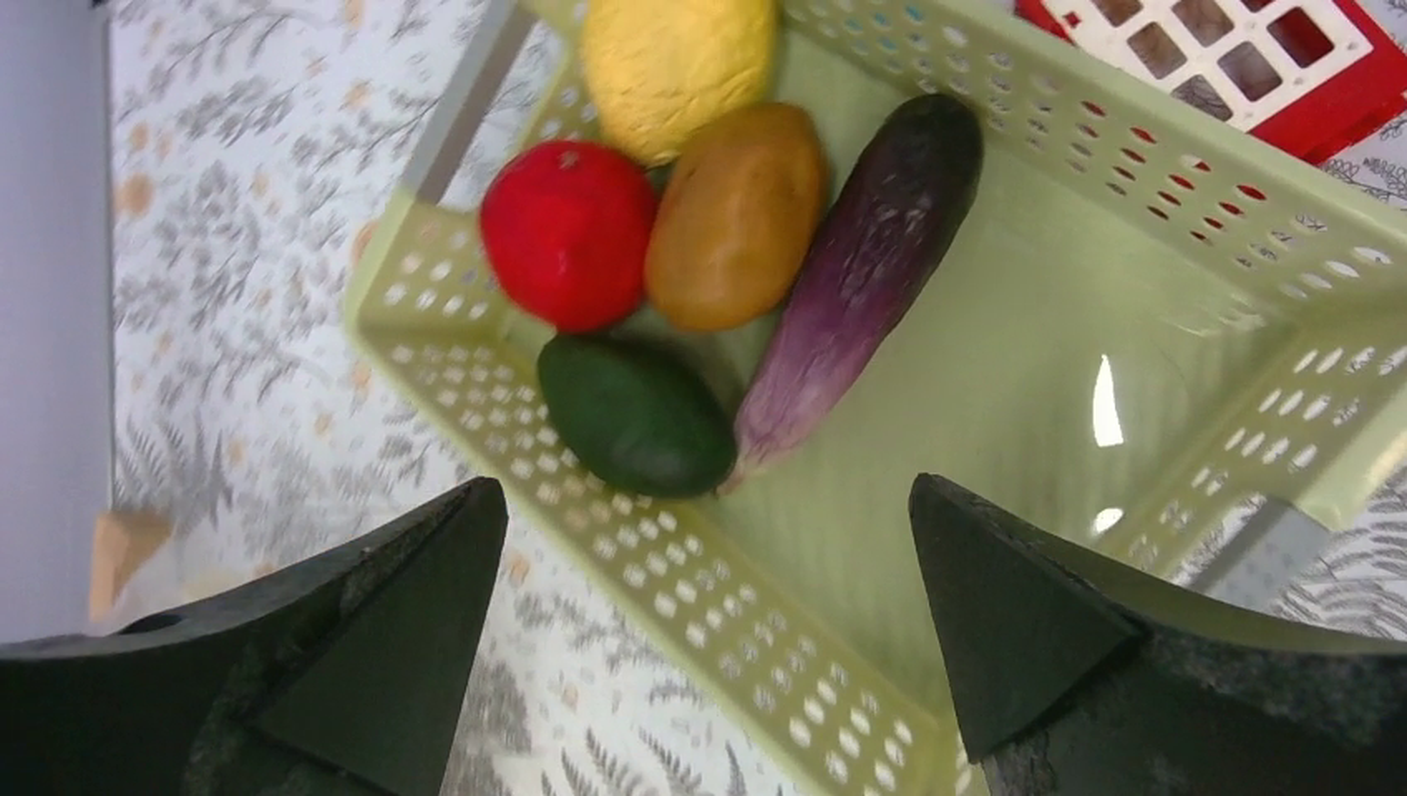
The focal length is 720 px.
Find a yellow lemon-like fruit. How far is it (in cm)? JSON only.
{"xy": [676, 57], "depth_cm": 24.3}
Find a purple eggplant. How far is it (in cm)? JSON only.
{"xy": [901, 208], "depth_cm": 23.9}
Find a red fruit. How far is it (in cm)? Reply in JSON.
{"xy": [569, 199], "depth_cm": 25.9}
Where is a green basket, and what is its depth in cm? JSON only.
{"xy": [1135, 372], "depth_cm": 24.8}
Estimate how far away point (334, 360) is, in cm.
40.3
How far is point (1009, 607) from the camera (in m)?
0.101
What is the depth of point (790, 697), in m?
0.239
